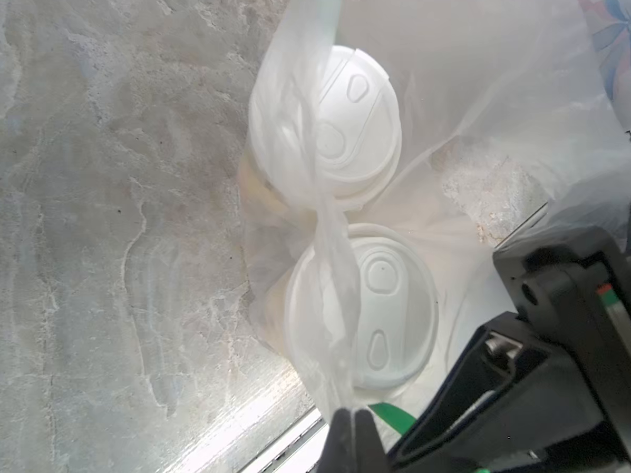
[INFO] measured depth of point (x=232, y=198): 34.5 centimeters
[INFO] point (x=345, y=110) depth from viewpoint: 18.6 centimeters
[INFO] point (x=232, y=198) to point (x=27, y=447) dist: 22.3 centimeters
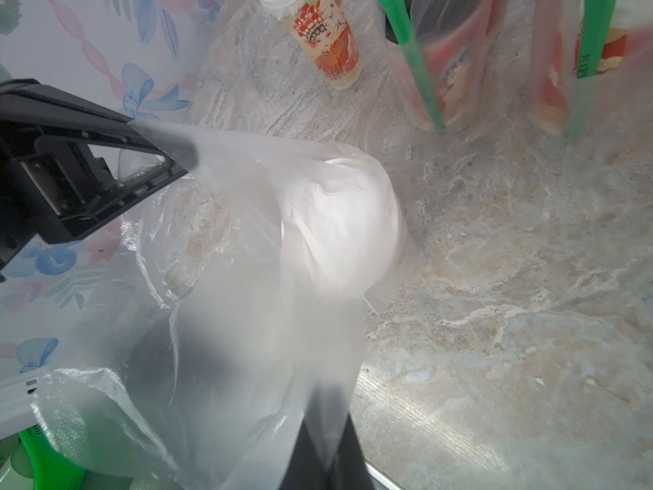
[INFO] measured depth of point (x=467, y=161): 35.1 centimeters
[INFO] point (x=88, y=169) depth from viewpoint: 15.5 centimeters
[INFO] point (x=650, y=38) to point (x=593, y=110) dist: 9.8 centimeters
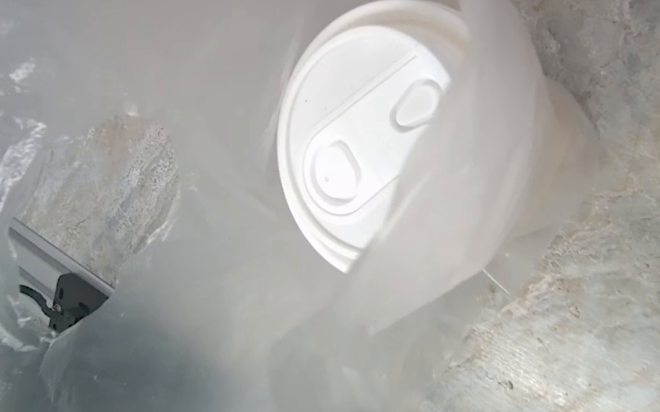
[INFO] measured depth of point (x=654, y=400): 29.8 centimeters
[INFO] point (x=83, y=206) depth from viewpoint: 55.2 centimeters
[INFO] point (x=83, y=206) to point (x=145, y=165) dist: 9.4 centimeters
